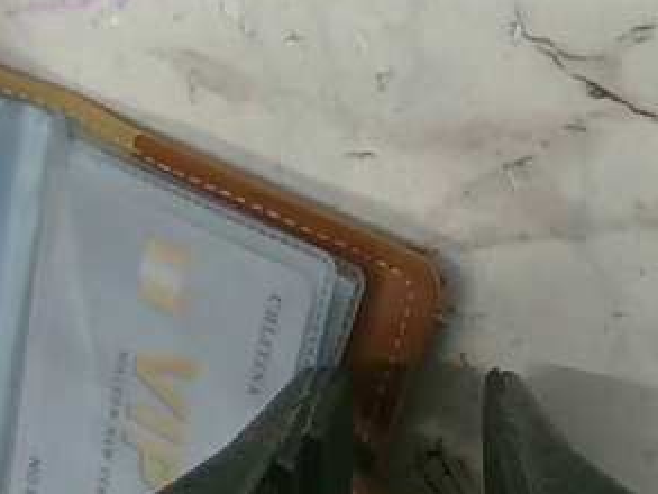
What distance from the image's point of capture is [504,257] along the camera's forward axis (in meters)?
0.15

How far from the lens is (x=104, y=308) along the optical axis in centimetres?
17.6

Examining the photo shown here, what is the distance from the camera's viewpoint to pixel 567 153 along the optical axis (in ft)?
0.47

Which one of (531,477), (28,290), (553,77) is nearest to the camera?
(531,477)

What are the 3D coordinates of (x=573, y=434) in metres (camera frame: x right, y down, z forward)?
(0.039, 0.030, 0.151)

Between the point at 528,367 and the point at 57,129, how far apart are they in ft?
0.30

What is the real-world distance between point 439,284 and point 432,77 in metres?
0.03

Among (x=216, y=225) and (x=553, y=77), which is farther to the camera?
(x=216, y=225)

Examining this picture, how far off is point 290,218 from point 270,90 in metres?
0.02

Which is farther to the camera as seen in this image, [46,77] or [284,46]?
[46,77]

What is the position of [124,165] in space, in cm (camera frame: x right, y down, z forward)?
(-3.4, -1.4, 17.0)

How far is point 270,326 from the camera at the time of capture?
0.525ft

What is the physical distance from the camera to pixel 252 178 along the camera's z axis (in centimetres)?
16.7

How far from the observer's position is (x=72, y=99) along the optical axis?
0.583ft

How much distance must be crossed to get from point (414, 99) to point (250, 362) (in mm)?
51

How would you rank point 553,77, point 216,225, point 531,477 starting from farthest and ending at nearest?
point 216,225
point 553,77
point 531,477

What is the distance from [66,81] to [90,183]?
0.067ft

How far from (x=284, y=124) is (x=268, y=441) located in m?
0.07

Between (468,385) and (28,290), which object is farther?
(28,290)

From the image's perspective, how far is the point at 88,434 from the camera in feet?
0.60

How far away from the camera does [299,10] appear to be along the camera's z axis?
0.16 metres

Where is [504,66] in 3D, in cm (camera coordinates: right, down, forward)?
(2.6, -2.7, 14.4)

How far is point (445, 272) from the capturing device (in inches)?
6.10
